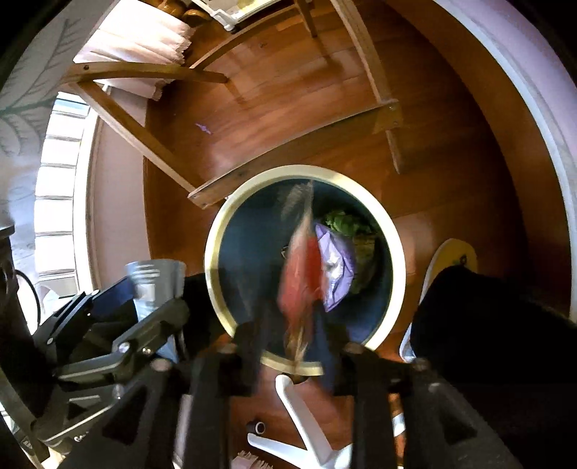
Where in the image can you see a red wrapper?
(303, 274)

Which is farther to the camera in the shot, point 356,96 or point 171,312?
point 356,96

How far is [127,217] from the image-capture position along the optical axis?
565mm

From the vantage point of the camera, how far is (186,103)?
0.64 metres

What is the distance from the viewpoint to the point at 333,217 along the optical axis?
0.38 metres

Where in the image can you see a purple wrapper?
[337,267]

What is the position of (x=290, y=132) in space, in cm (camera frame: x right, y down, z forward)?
(0.3, -28.7, 49.4)

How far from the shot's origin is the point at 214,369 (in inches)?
2.76

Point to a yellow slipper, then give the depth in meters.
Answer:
(457,256), 0.326 meters

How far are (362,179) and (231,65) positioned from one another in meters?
0.62

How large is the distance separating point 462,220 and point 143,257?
0.85 meters

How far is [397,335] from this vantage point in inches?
15.98

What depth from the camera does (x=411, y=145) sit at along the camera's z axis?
14.72 inches

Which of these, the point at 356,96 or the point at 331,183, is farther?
the point at 356,96

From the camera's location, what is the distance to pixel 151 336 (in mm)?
95

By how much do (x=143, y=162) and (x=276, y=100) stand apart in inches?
20.76

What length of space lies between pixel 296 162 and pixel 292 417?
21.46 inches

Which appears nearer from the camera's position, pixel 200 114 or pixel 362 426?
pixel 362 426

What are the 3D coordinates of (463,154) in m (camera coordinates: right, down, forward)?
(0.365, -0.196, 0.324)

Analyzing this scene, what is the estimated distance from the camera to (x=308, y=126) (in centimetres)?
47.4
